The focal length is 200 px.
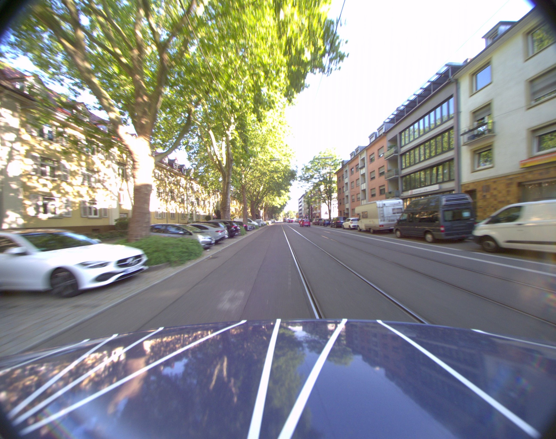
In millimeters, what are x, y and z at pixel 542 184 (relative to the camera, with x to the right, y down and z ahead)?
(16105, -2309, 11955)

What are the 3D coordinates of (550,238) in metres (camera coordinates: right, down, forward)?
(8.57, 0.52, 6.16)

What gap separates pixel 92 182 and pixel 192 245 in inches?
702

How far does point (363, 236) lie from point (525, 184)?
10375 mm

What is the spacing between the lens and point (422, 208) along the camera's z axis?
38.7ft

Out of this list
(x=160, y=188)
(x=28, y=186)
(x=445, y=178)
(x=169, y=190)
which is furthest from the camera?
(x=169, y=190)

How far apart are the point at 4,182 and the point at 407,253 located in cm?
2337

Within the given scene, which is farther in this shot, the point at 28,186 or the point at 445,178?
the point at 445,178

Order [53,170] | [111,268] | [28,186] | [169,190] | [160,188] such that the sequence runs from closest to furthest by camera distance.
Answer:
1. [111,268]
2. [28,186]
3. [53,170]
4. [160,188]
5. [169,190]

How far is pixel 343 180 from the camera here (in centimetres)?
4693

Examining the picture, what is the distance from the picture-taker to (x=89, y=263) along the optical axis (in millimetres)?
4397

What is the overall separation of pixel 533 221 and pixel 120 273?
12.6 metres

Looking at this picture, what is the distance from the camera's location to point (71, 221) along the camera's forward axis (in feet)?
54.2

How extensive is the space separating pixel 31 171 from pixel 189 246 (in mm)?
15375

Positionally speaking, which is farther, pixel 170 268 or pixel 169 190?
pixel 169 190

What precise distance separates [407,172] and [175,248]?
85.9 ft

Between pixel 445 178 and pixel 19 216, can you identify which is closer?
pixel 19 216

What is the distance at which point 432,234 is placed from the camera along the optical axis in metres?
11.1

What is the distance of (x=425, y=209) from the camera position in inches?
451

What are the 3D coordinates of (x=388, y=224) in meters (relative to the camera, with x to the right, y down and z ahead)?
(9.25, 0.23, 16.49)

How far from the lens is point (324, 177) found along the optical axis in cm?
4450

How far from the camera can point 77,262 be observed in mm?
4376

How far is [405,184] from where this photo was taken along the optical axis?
24.8 meters
